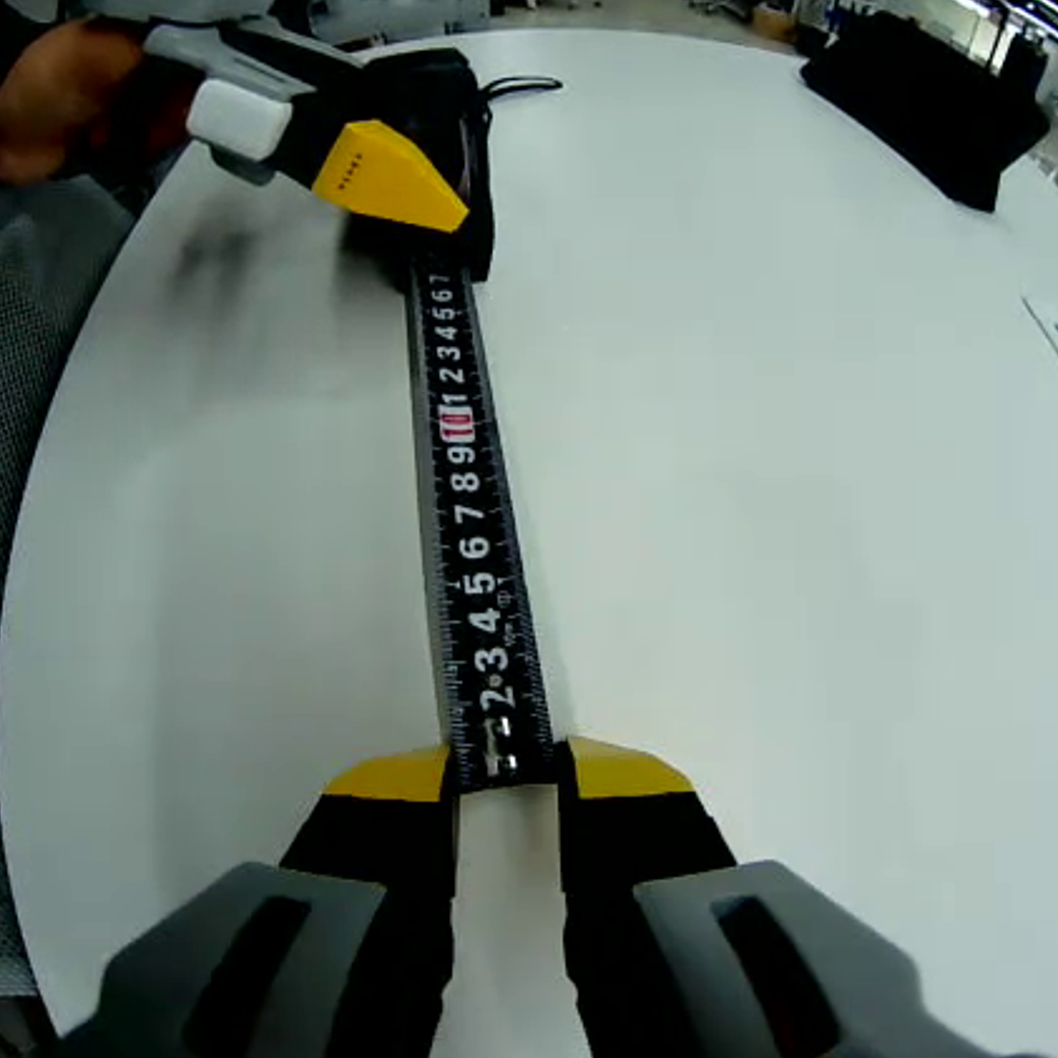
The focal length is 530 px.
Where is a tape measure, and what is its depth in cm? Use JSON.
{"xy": [486, 654], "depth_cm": 12.2}
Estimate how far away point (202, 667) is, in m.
0.137
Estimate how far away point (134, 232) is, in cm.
25.8
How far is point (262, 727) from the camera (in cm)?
12.9
